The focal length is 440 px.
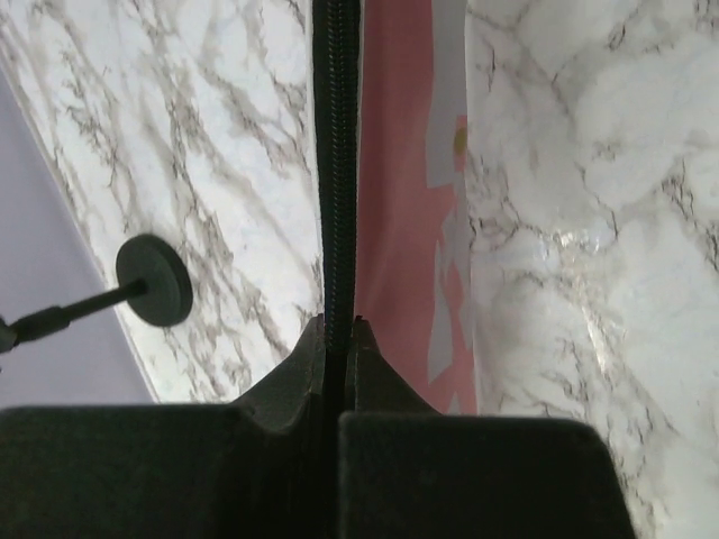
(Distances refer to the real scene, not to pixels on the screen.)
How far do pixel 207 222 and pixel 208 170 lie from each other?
2.09 inches

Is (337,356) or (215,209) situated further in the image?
(215,209)

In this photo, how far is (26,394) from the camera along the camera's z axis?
483 millimetres

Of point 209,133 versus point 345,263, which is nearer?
point 345,263

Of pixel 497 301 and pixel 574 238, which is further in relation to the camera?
pixel 497 301

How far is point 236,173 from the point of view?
1.321 feet

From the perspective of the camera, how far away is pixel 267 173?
38.6cm

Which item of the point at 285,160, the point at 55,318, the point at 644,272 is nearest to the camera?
the point at 644,272

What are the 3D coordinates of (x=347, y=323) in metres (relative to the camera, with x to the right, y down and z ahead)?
(-0.004, 0.013, 0.115)

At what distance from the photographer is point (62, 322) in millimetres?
403

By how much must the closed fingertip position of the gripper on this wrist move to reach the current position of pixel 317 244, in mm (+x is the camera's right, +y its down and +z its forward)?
(-33, -45, 236)

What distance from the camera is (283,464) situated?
4.9cm

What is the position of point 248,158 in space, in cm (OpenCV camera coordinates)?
(-10.1, -10.3, 39.1)

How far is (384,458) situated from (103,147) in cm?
55.1

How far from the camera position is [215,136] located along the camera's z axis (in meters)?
0.401

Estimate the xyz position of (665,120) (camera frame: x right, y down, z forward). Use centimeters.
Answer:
(17.3, -8.8, 24.8)

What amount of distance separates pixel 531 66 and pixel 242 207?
26.8cm

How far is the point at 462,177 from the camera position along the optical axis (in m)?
0.298

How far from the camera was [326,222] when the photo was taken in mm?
110

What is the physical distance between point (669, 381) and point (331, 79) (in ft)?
0.997

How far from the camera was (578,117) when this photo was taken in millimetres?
267

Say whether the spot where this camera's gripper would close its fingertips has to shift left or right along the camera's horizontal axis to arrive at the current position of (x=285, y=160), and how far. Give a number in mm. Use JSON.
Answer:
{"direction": "left", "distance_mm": 59}

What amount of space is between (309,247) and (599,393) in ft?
0.836

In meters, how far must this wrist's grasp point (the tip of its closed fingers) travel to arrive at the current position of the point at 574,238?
0.207

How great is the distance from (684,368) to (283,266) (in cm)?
31.8

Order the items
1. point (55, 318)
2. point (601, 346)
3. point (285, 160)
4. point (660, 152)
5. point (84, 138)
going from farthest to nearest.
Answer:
point (84, 138) > point (55, 318) > point (285, 160) > point (601, 346) > point (660, 152)

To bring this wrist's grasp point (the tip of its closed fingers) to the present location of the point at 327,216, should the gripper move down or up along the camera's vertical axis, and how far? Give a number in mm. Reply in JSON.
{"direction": "up", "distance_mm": 33}
